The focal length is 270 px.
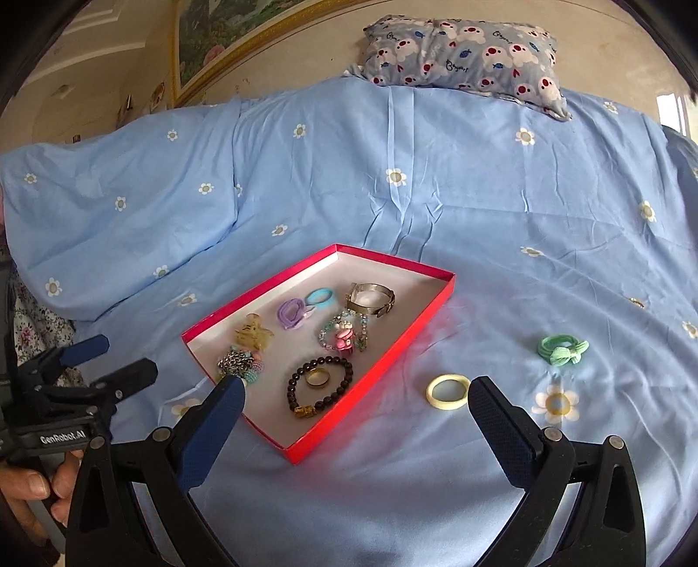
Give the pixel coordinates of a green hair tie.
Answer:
(560,350)

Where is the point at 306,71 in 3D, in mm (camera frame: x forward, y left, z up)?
(718, 180, 848)

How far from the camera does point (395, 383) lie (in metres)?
0.223

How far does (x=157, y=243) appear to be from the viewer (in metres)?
0.581

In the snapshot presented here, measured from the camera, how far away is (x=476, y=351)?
0.785ft

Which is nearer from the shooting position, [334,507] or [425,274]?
[334,507]

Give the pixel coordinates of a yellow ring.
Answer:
(433, 392)

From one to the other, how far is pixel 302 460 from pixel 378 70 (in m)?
0.805

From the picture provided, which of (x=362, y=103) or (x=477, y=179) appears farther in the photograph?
(x=362, y=103)

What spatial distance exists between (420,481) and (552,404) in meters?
0.129

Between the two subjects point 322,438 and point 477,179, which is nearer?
point 322,438

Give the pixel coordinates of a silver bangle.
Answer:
[370, 298]

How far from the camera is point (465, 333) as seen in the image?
26.6cm

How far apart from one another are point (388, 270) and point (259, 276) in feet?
0.792

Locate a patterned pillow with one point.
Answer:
[462, 48]

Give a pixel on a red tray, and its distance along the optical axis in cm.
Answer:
(370, 375), 21.0 cm

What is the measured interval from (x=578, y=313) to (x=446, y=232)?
0.303 metres

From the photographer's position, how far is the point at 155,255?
568mm

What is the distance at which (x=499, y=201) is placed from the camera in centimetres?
46.5

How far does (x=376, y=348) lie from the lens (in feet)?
0.871

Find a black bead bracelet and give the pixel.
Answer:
(292, 389)

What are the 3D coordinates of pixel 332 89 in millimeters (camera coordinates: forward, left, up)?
(565, 61, 572)

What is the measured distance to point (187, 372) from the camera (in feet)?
0.868
